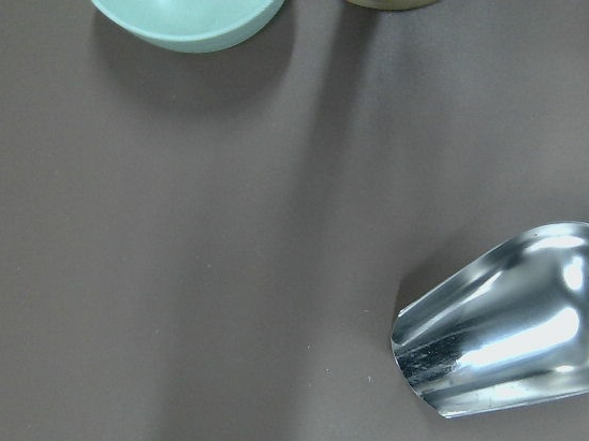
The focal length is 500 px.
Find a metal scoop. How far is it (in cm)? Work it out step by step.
Position in the image: (527, 322)
Endpoints: (517, 235), (549, 401)
Size in the image = √((549 − 517)² + (401 − 235)²) = 169 px
Actual size ≈ 9.9 cm
Depth = focal length × actual size / size in the image = 500 × 9.9 / 169 = 29.3 cm
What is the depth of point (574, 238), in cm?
28.4
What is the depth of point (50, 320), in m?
0.326
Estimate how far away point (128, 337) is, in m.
0.324
